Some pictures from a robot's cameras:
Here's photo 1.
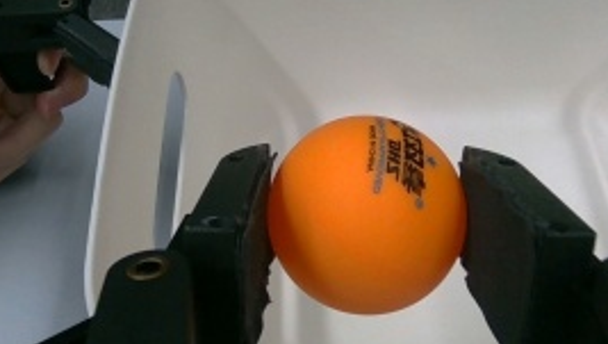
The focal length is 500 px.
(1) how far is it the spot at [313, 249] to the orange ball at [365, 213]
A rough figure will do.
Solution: 1 cm.
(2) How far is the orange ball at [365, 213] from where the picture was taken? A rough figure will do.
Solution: 7 cm.
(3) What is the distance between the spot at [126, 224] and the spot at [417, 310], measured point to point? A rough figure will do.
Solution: 17 cm.
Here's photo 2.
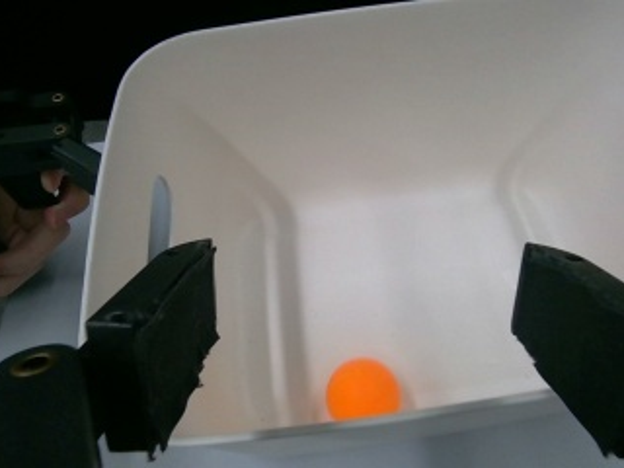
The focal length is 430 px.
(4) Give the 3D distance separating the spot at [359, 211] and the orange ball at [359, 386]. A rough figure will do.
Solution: 13 cm.
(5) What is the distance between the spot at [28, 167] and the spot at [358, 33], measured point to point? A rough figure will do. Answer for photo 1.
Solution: 22 cm.
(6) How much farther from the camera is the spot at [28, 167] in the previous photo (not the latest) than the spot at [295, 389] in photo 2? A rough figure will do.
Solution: 6 cm.
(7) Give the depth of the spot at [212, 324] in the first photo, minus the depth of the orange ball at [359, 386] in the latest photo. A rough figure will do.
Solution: -15 cm.
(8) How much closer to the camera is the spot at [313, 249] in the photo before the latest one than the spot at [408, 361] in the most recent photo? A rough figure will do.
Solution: 19 cm.
